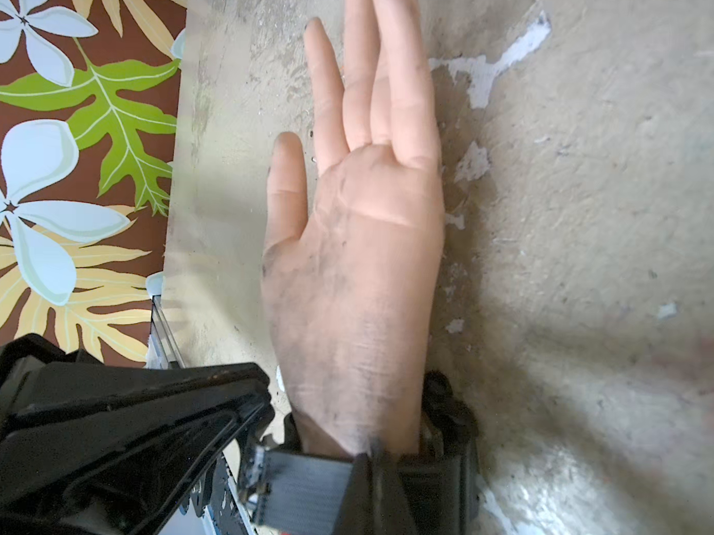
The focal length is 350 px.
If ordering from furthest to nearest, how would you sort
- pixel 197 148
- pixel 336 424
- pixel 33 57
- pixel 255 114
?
pixel 33 57, pixel 197 148, pixel 255 114, pixel 336 424

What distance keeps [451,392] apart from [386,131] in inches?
3.76

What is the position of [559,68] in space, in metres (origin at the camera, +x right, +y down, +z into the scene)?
(0.065, -0.059, 0.110)

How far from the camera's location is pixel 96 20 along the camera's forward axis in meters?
0.519

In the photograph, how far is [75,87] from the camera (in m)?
0.524

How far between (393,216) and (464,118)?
0.197 ft

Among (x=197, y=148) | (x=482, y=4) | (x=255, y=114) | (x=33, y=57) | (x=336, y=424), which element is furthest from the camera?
(x=33, y=57)

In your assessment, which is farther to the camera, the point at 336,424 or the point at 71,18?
the point at 71,18

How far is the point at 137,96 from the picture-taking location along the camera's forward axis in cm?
56.8

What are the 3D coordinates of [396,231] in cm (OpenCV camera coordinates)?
(1.2, -1.0, 10.5)

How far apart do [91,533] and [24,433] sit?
4.1 cm

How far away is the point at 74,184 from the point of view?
0.551 m

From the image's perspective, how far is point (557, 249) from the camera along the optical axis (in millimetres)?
108

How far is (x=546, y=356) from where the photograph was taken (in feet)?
0.358

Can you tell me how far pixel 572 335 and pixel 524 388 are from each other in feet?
0.078

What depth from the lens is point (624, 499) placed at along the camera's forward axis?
0.299ft

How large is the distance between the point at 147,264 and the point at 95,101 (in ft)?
0.818

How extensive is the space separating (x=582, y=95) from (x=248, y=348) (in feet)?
0.920

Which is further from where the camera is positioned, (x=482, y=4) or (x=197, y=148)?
(x=197, y=148)

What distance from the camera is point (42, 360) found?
6.21 inches

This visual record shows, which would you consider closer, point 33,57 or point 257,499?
point 257,499

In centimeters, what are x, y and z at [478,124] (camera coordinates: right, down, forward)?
(4.7, -5.1, 13.2)

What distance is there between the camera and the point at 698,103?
0.273ft
